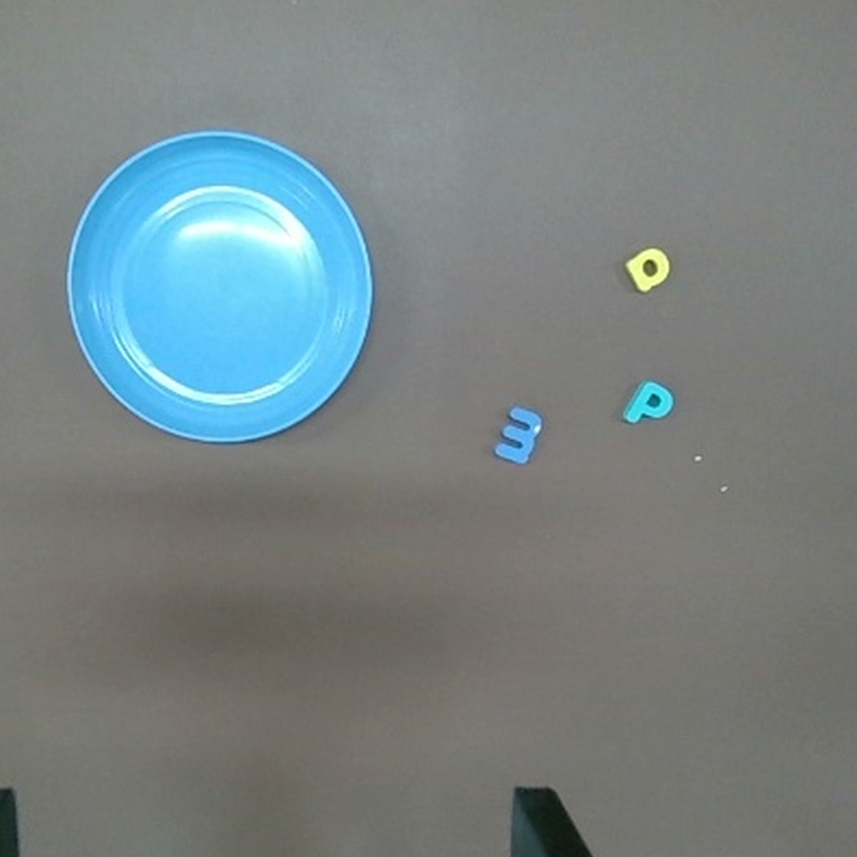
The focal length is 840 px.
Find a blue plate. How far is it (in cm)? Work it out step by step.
Location: (219, 269)
Opposite edges: (220, 133), (220, 440)
Size in pixels = 440 - 133 = 307 px
Real size ≈ 19.8 cm
Distance from the camera = focal length × real size / size in pixels = 840 × 19.8 / 307 = 54.2 cm
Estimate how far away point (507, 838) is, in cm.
66.8
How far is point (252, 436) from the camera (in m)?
0.570
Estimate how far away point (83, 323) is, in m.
0.552
